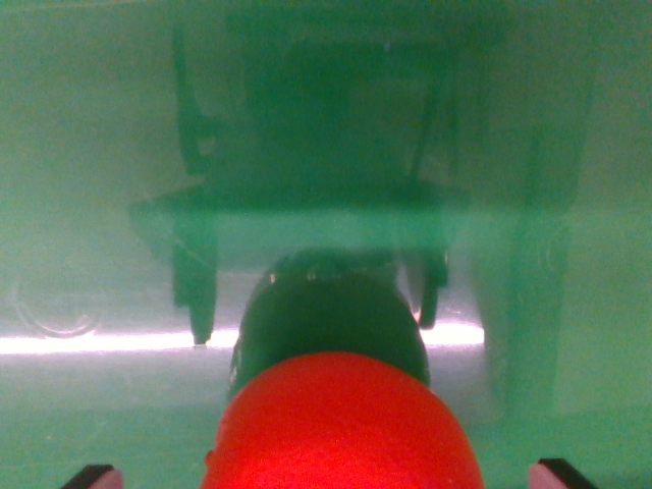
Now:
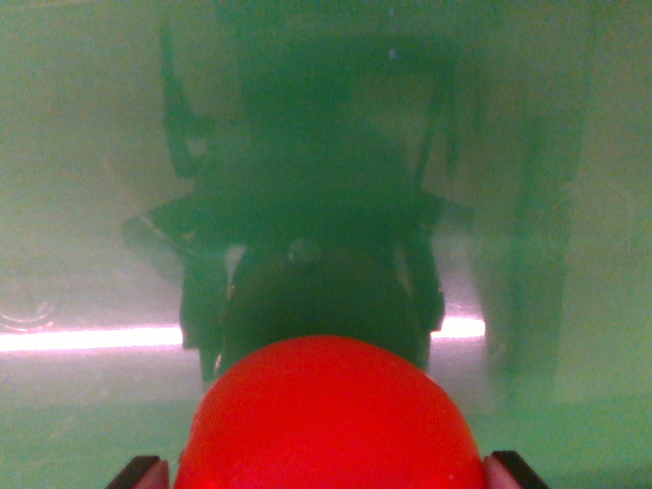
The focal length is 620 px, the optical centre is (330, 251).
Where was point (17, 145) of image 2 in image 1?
[62, 172]
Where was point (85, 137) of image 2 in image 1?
[122, 165]
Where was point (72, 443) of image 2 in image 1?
[104, 446]
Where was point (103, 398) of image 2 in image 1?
[133, 404]
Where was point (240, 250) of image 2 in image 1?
[261, 267]
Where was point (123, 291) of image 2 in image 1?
[154, 305]
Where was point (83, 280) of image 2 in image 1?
[117, 294]
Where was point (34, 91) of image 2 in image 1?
[77, 124]
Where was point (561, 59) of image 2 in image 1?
[556, 94]
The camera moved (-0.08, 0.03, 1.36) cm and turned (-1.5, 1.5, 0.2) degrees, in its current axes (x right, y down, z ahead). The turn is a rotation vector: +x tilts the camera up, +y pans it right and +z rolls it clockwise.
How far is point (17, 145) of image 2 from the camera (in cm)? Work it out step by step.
Same point in image 1: (62, 172)
Lens distortion: small
Without the rotation = (62, 172) rotated by (1.5, -1.5, -0.2) degrees = (41, 155)
Shift in x = 41 - 17 = 24 px
Pixels from centre = 41 - 330 = -289 px
Depth = (focal length * move right - pixels from centre * move ahead) / shift = (620 * (-0.08) - (-289) * 1.36) / 24 = (-49.6 - (-393.04)) / 24 = 343.44 / 24 = 14.3 cm
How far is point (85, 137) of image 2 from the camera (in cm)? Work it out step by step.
Same point in image 1: (122, 165)
Lens distortion: small
Without the rotation = (122, 165) rotated by (1.5, -1.5, -0.2) degrees = (103, 148)
Shift in x = 103 - 85 = 18 px
Pixels from centre = 103 - 330 = -227 px
Depth = (focal length * move right - pixels from centre * move ahead) / shift = (620 * (-0.08) - (-227) * 1.36) / 18 = (-49.6 - (-308.72)) / 18 = 259.12 / 18 = 14.4 cm
